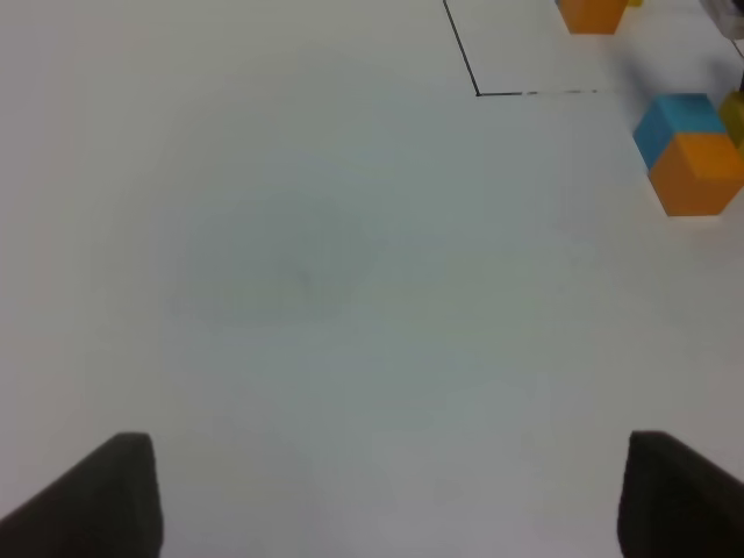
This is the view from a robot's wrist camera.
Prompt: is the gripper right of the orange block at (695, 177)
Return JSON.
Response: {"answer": false}

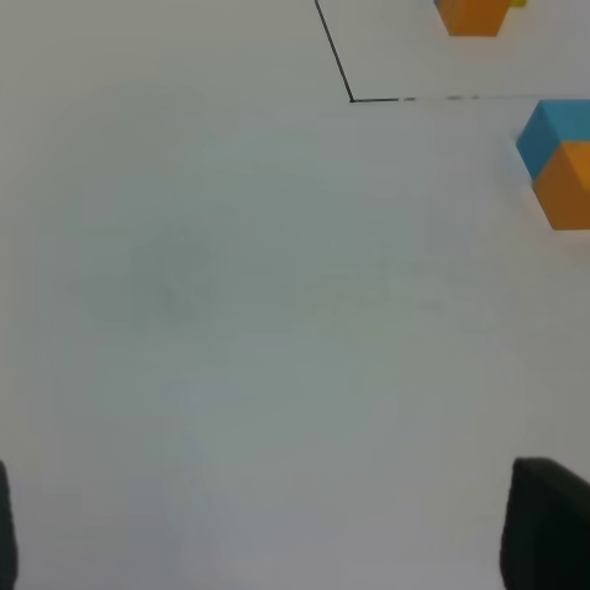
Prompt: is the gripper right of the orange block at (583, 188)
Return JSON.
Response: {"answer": false}

